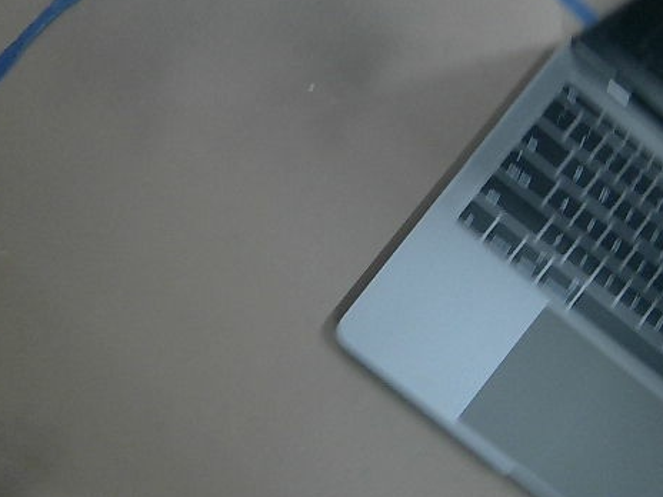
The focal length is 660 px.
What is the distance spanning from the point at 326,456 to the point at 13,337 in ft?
0.59

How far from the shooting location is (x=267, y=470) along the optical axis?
0.36 m

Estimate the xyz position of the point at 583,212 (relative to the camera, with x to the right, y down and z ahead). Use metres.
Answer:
(0.142, -0.021, 0.377)

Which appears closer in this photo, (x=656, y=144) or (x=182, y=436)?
(x=182, y=436)

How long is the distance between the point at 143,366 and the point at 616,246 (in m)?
0.27

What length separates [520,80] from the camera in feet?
1.23

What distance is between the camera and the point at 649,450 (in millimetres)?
380

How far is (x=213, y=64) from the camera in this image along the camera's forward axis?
0.36 meters

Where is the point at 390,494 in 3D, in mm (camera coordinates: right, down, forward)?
(33, 136, 368)

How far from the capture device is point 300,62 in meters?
0.36

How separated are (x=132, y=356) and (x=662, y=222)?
12.03 inches

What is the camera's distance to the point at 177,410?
0.36 metres

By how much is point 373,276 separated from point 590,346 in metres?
0.13

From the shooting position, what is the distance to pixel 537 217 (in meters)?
0.38

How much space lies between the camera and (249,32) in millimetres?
361

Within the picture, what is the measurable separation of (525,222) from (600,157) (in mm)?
57

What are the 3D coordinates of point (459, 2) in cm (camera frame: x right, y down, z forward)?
(7.1, -13.8, 37.2)

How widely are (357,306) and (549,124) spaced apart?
14.9 centimetres

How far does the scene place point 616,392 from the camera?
1.241 feet
